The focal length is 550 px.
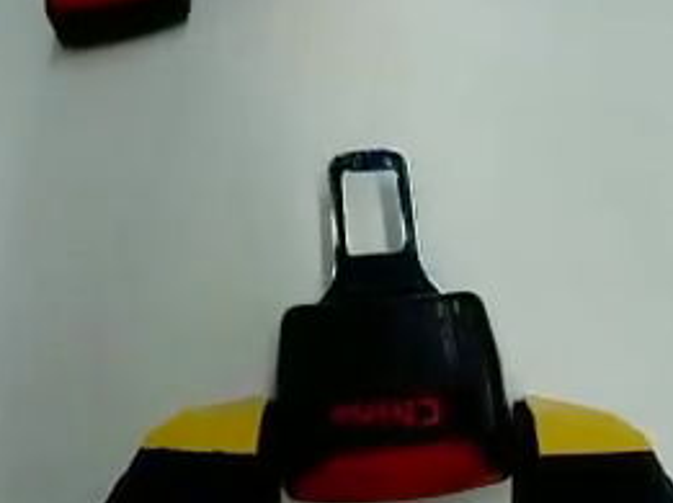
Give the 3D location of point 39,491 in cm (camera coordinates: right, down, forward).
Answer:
(-8.5, 7.2, 13.1)

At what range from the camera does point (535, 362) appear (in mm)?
139

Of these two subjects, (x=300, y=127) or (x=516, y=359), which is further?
(x=300, y=127)

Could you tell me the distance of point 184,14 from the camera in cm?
16.9

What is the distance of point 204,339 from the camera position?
0.14 metres

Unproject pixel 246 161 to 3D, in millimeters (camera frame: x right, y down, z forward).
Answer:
(-27, -27, 161)

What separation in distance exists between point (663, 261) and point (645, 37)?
91 millimetres

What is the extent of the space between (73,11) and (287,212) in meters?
0.10

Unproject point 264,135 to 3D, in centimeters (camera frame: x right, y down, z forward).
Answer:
(-2.2, -3.5, 16.4)

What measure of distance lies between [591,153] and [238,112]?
4.46 inches

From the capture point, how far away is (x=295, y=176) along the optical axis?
15.9 cm

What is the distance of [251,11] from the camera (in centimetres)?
18.1

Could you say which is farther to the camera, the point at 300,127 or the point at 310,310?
the point at 300,127

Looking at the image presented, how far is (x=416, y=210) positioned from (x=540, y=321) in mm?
47

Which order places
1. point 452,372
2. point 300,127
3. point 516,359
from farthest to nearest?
point 300,127 → point 516,359 → point 452,372

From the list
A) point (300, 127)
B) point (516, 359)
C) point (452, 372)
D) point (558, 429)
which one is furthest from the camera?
point (300, 127)

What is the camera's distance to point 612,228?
0.15 m

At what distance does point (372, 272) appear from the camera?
14.1 centimetres

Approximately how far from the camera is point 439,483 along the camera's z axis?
109mm

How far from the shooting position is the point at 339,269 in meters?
0.14

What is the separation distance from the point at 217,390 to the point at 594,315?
4.13 inches

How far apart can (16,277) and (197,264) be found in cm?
6.1

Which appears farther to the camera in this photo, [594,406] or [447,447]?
[594,406]
